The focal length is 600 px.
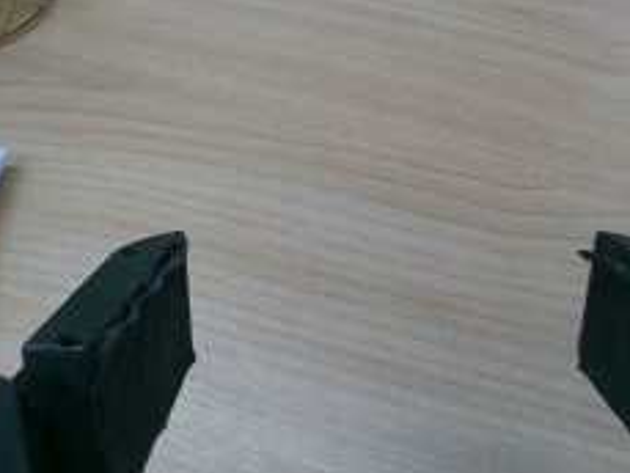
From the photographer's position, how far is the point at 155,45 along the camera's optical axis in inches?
9.54

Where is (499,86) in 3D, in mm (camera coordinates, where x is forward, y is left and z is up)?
(213, -67, 54)

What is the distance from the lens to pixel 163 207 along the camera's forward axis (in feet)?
0.624

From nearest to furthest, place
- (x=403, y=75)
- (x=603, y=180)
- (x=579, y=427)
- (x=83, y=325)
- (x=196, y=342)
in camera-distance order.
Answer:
(x=83, y=325)
(x=579, y=427)
(x=196, y=342)
(x=603, y=180)
(x=403, y=75)

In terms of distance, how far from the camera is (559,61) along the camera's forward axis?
0.218 metres

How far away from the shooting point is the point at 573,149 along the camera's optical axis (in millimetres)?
192

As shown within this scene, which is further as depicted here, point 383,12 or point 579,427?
point 383,12

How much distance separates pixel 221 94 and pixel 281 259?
79 mm

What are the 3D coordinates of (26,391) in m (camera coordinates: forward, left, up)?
(0.067, 0.032, -0.017)

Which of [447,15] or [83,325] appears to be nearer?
[83,325]

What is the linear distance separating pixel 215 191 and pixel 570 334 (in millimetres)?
113

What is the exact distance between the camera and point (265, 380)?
15.3 cm

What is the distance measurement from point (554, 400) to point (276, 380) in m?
0.069

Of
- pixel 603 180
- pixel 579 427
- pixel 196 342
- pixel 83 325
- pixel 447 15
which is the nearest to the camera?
pixel 83 325

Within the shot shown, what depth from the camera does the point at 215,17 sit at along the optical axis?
25.1 centimetres

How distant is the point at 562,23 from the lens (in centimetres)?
23.2

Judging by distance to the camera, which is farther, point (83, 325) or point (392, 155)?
point (392, 155)

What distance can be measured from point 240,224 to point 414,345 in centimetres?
6.5

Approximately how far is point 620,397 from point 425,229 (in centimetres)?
9.4

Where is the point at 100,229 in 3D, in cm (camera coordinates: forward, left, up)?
(18.7, 6.6, 0.2)

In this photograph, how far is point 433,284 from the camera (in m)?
0.166

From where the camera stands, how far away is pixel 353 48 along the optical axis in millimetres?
232

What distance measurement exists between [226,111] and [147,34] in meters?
0.062
